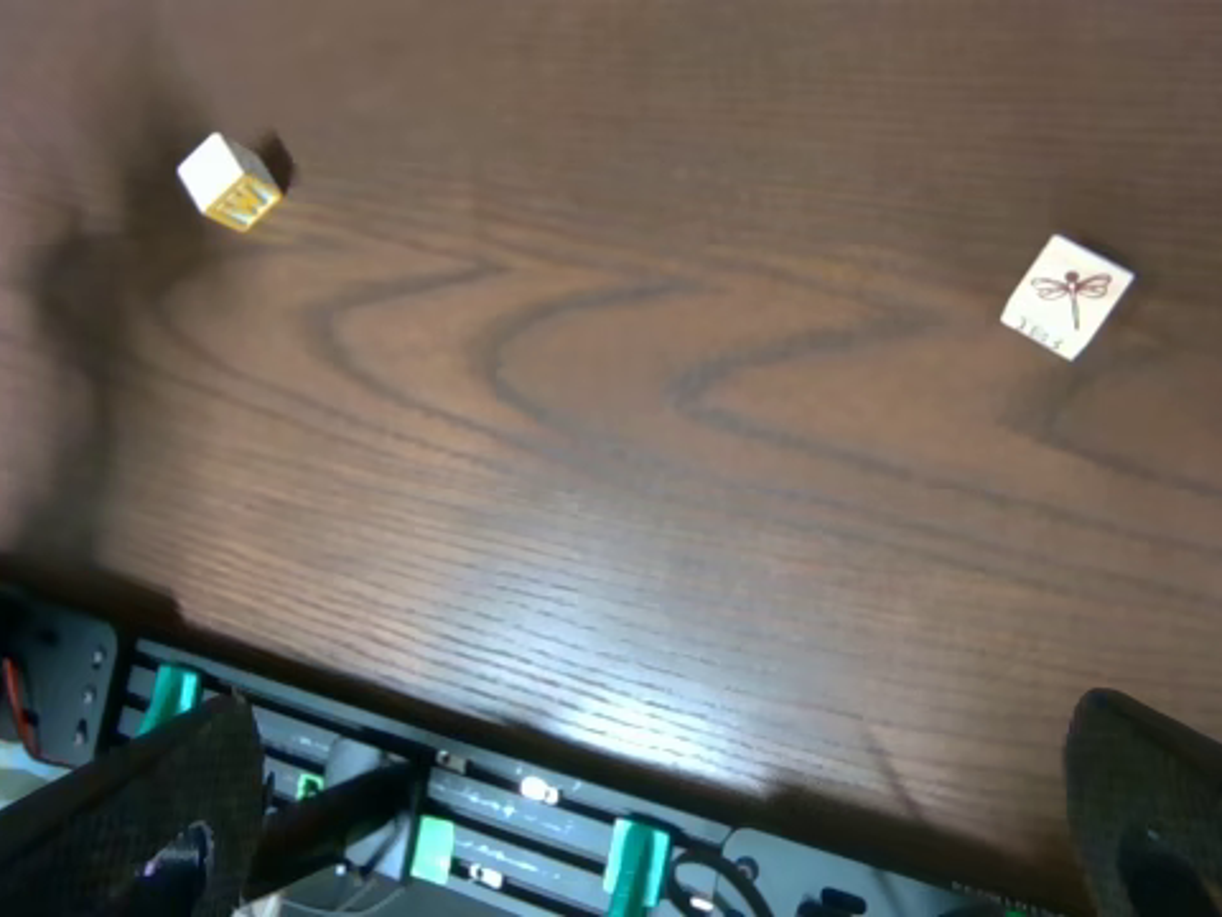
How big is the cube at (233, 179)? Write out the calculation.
True size ~ 3.8 cm
Edge pixels: (201, 212), (255, 158)
Apparent size = sqrt((255 - 201)**2 + (212 - 158)**2) = 76 px
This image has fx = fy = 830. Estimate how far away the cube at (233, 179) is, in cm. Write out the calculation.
Depth = focal length * true size / apparent size = 830 * 3.8 / 76 = 41.5 cm
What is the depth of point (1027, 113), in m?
0.326
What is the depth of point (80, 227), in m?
0.466
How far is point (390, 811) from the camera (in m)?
0.337
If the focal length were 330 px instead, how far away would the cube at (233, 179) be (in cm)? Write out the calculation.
Depth = focal length * true size / apparent size = 330 * 3.8 / 76 = 16.5 cm
